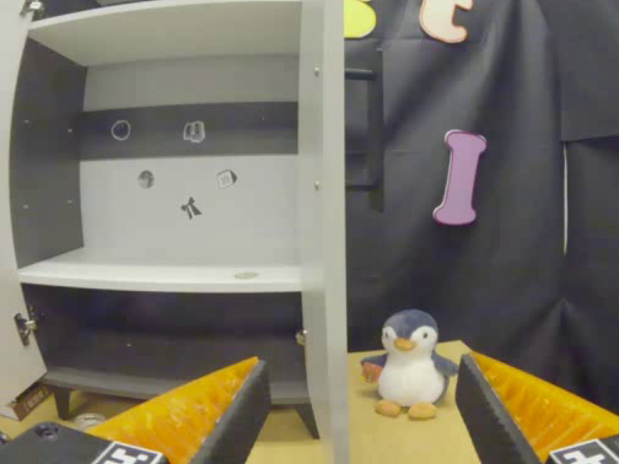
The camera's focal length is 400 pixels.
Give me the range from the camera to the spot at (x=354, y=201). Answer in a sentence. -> The distance from the camera to the spot at (x=354, y=201) comes out to 1062 mm.
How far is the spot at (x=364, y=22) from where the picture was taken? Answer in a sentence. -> By my estimate, the spot at (x=364, y=22) is 970 mm from the camera.
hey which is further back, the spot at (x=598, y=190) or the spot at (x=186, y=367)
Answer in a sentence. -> Of the spot at (x=598, y=190) and the spot at (x=186, y=367), the camera is farther from the spot at (x=598, y=190).
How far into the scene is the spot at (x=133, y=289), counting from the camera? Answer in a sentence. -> The estimated depth of the spot at (x=133, y=289) from the camera is 548 mm.
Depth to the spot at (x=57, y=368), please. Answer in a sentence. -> The spot at (x=57, y=368) appears at a camera distance of 602 mm.
